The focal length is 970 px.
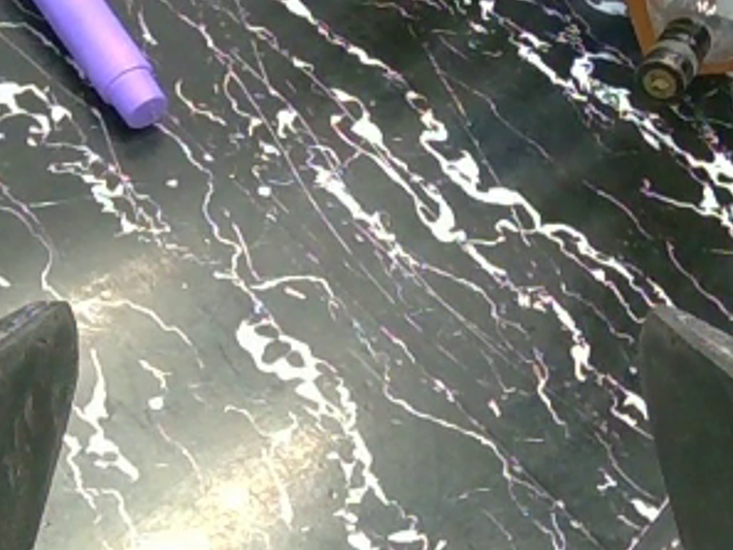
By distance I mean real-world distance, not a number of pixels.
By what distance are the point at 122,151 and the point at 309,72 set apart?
0.130 meters

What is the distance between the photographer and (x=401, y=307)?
50.2cm

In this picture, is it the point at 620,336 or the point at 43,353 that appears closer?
the point at 43,353

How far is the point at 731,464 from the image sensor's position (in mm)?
116

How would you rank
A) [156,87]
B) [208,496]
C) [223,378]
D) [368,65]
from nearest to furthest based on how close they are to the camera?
[208,496]
[223,378]
[156,87]
[368,65]

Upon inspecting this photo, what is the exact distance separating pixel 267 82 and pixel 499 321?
19.6 cm

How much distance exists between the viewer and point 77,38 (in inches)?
20.26

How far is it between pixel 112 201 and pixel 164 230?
3.1 cm

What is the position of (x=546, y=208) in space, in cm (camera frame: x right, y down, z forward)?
(10.6, -3.9, 56.6)

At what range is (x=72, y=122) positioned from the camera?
20.24 inches

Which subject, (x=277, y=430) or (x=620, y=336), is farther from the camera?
(x=620, y=336)

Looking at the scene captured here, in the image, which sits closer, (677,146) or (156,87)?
(156,87)

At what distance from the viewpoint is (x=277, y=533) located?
1.386 feet

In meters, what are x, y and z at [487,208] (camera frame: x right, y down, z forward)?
(0.069, -0.039, 0.555)

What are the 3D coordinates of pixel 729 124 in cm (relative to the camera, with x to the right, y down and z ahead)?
(24.7, -10.3, 65.1)

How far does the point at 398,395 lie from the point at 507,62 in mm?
263

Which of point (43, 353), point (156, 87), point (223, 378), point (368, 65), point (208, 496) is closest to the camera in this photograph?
point (43, 353)

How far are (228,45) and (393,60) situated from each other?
0.343ft

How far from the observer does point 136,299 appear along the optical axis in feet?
1.530

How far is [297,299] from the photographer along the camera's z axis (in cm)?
48.9

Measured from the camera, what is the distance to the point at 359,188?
53.9 cm

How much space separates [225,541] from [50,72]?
0.276m

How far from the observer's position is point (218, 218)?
50.4 centimetres
